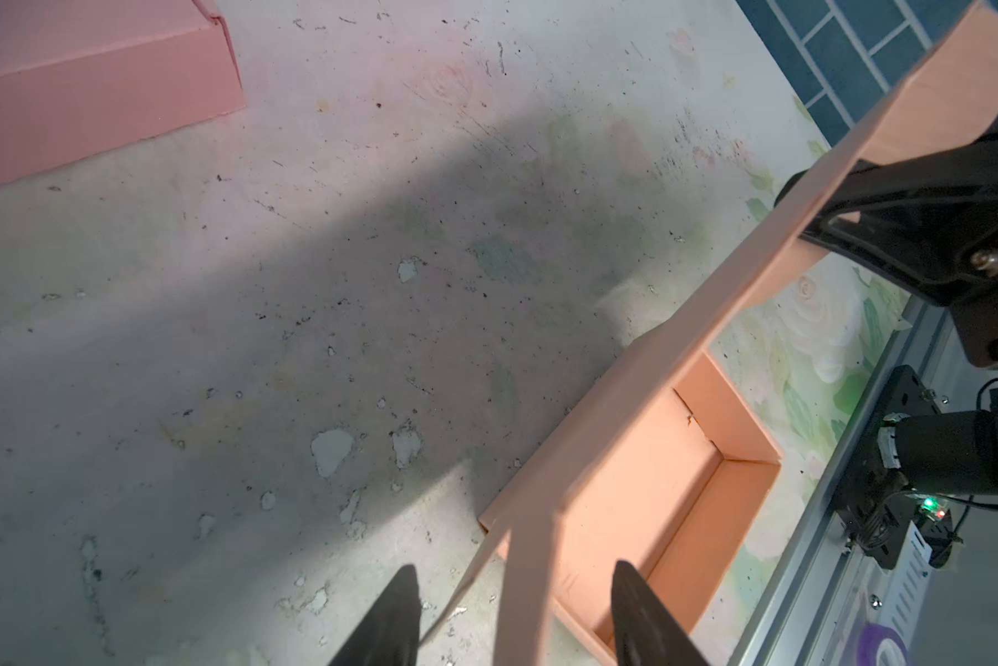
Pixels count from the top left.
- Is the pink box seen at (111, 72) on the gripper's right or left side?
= left
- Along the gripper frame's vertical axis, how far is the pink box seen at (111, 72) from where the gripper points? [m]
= up by 0.120
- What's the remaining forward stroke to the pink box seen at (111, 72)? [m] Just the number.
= 0.132
